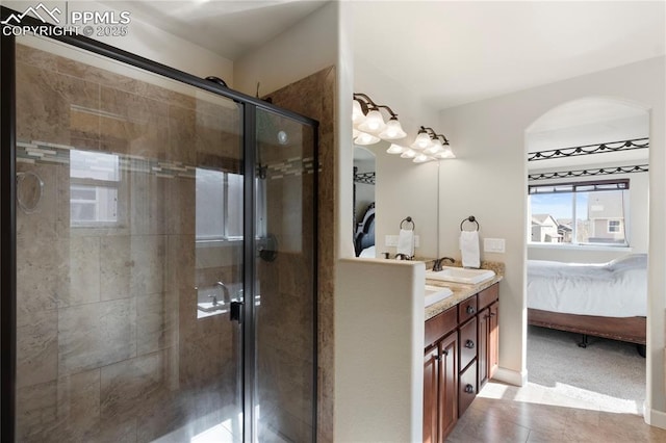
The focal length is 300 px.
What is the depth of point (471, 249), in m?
2.826
